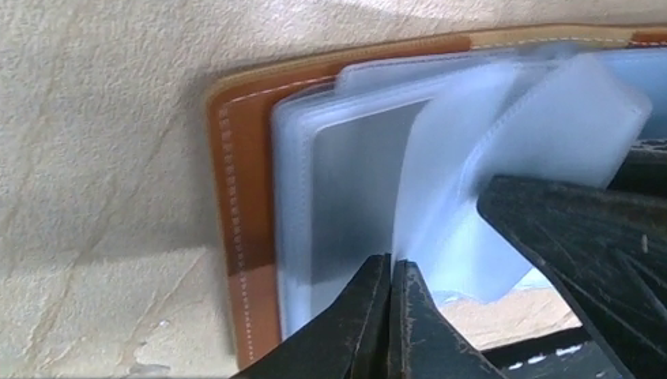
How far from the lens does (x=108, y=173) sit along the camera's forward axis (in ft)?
0.39

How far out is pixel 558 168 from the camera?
0.440ft

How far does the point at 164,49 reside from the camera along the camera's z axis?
0.346 feet

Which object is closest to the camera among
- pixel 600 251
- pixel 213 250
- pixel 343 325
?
pixel 343 325

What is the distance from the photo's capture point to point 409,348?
0.285 ft

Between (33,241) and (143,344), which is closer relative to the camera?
(33,241)

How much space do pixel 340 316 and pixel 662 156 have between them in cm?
8.3

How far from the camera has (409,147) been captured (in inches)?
5.18

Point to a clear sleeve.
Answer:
[456, 147]

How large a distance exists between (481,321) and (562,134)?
12.3 cm

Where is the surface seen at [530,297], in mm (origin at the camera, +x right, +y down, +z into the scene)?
(82, 45, 235)

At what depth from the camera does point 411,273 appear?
0.414 feet

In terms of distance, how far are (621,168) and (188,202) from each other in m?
0.10

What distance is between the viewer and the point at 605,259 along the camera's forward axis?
12.5cm

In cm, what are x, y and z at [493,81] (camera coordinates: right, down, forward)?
(3.5, -2.4, 12.5)

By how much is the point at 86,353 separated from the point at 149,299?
22 mm

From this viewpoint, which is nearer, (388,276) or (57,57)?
(57,57)

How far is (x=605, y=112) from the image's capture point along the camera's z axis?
0.12 metres
